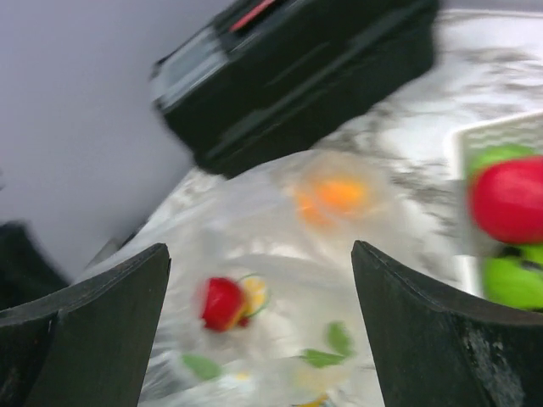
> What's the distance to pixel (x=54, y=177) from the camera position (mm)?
roughly 635 millimetres
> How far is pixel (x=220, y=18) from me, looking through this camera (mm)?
roughly 512 millimetres
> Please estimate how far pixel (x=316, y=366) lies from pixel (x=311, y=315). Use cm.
roughly 6.0 centimetres
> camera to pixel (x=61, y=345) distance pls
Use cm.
roughly 7.2 centimetres
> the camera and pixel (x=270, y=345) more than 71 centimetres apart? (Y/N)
N
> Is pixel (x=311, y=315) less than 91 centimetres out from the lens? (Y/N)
Y
